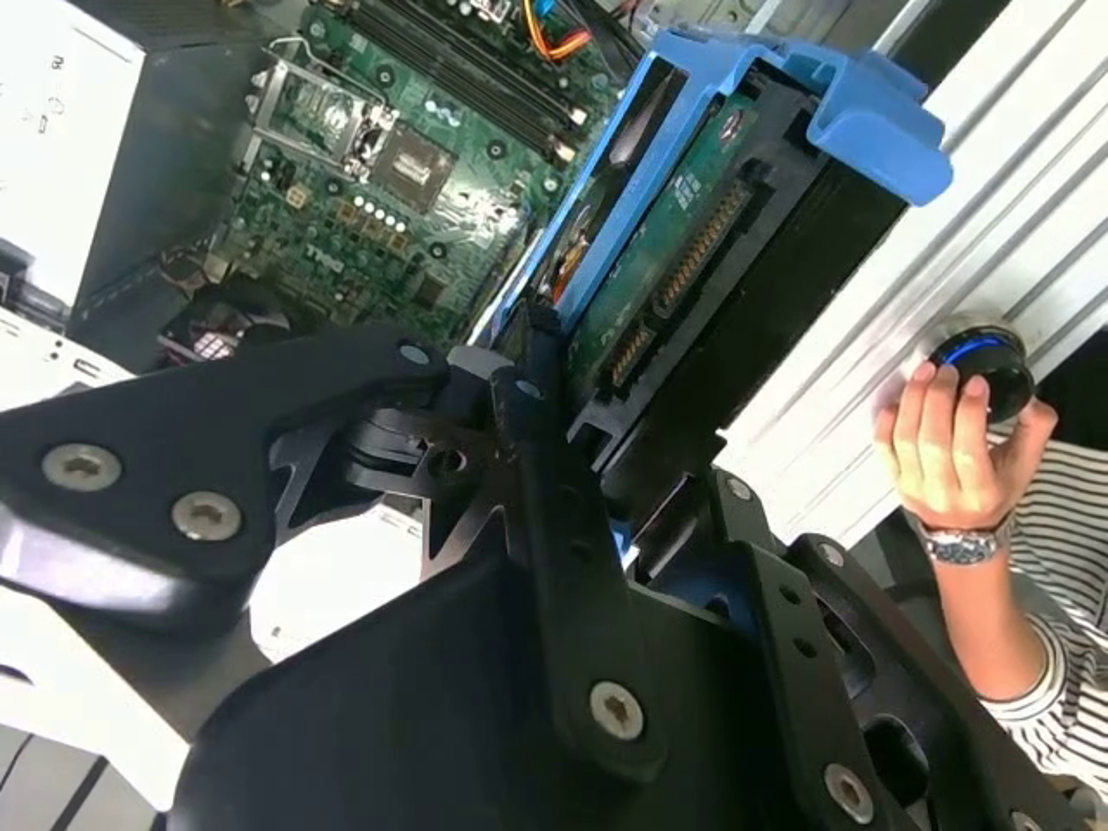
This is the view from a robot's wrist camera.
> Is the breadth of the small square chip at x=412, y=168 smaller than 8 centimetres? Write 1 for yes and 0 for no.
1
> How far away from the viewer does the small square chip at x=412, y=168 sit in centimetres?
42.0
